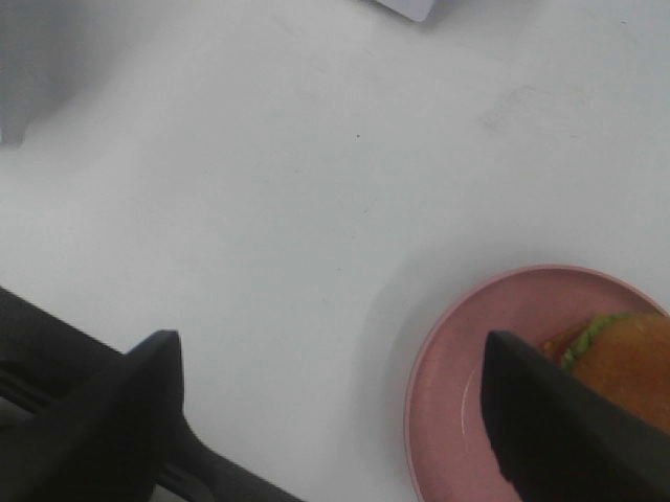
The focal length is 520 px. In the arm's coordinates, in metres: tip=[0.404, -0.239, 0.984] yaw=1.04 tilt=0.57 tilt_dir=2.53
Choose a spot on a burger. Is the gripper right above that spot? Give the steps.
Burger: pixel (618, 352)
Going straight down, the gripper lands at: (307, 347)
Gap right in the picture ≈ 0.162 m
Gap up in the picture ≈ 0.000 m
Picture right, in the arm's axes = (cos(yaw), sin(yaw)) = (cos(1.04), sin(1.04)) = (0.506, 0.862)
Picture up, in the arm's axes = (-sin(yaw), cos(yaw)) = (-0.862, 0.506)
Move = gap right × picture right + gap up × picture up = 0.162 × (0.506, 0.862) + 0.000 × (-0.862, 0.506) = (0.082, 0.140) m
Target = tip + move = (0.404, -0.239) + (0.082, 0.140) = (0.486, -0.099) m
Length of the move = √(0.082² + 0.140²) = 0.162 m
Lined up (within 0.02 m)? 0.162 ≥ 0.02, so no
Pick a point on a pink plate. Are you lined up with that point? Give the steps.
Pink plate: pixel (536, 302)
Going straight down, the gripper lands at: (307, 347)
Gap right in the picture ≈ 0.159 m
Gap up in the picture ≈ 0.032 m
Picture right, in the arm's axes = (cos(yaw), sin(yaw)) = (cos(1.04), sin(1.04)) = (0.506, 0.862)
Picture up, in the arm's axes = (-sin(yaw), cos(yaw)) = (-0.862, 0.506)
Move = gap right × picture right + gap up × picture up = 0.159 × (0.506, 0.862) + 0.032 × (-0.862, 0.506) = (0.053, 0.153) m
Target = tip + move = (0.404, -0.239) + (0.053, 0.153) = (0.457, -0.086) m
Length of the move = √(0.053² + 0.153²) = 0.162 m
Lined up (within 0.02 m)? 0.162 ≥ 0.02, so no
